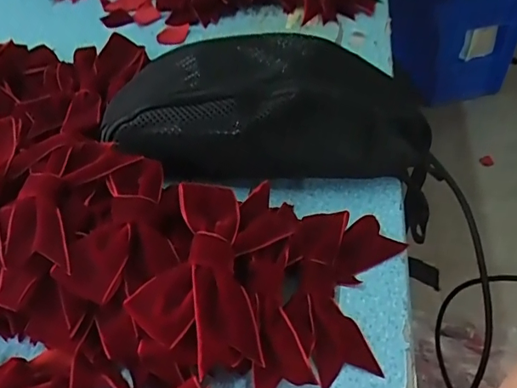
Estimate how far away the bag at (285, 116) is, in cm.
40.5
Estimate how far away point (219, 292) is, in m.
0.30
